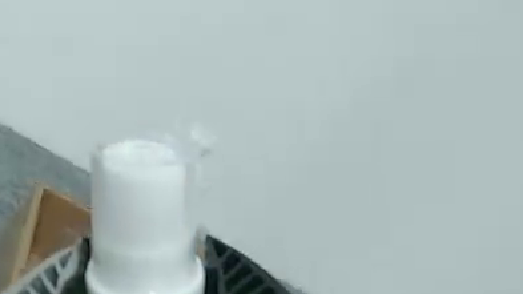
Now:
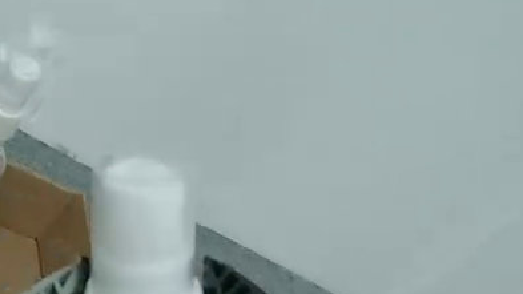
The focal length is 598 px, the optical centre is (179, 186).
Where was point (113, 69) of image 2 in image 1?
[255, 161]
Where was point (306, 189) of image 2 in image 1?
[458, 285]
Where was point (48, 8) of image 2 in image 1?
[197, 106]
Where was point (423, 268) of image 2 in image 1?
out of view
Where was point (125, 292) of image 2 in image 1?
moved
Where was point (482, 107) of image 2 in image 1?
out of view
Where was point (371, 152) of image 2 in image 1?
out of view
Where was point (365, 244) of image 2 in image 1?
out of view
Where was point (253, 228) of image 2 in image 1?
out of view
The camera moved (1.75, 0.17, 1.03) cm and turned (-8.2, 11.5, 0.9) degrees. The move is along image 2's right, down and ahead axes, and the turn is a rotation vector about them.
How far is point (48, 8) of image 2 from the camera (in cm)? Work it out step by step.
In image 1: (197, 106)
Lens distortion: small
Without the rotation = (197, 106) rotated by (8.2, -11.5, -0.9) degrees = (72, 15)
Disparity in x = 72 - 48 = 24 px
Pixels from centre = 72 - 179 = -107 px
Depth = (focal length * move right - pixels from centre * move ahead) / disparity = (598 * 1.75 - (-107) * 1.03) / 24 = (1046.5 - (-110.21)) / 24 = 1156.71 / 24 = 48.2 cm
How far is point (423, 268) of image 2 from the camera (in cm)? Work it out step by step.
In image 1: out of view, so can't triangulate
Estimated depth ≈ 81.2 cm
